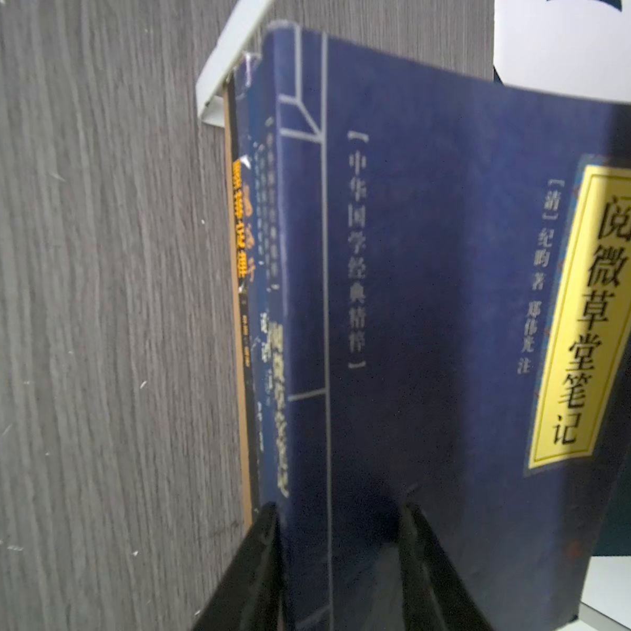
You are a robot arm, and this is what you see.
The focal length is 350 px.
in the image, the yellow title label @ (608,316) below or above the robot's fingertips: above
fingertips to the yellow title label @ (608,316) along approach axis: 3.7 centimeters
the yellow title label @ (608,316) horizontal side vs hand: right
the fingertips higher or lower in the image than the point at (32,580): higher
